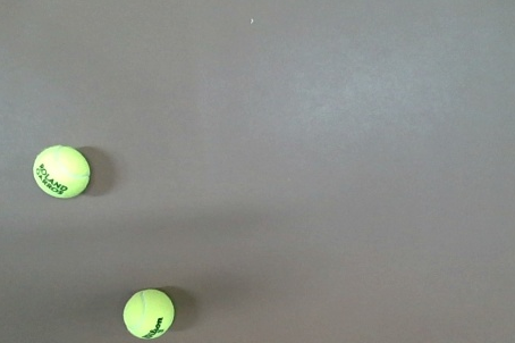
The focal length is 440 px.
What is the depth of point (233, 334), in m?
0.651
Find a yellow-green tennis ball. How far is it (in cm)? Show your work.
Location: (61, 170)
Edge pixels: (61, 145), (61, 198)
Size in the image = 198 - 145 = 53 px
Actual size ≈ 6.7 cm
Depth = focal length · actual size / size in the image = 440 · 6.7 / 53 = 55.6 cm
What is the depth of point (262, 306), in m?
0.640
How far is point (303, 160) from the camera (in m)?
0.595
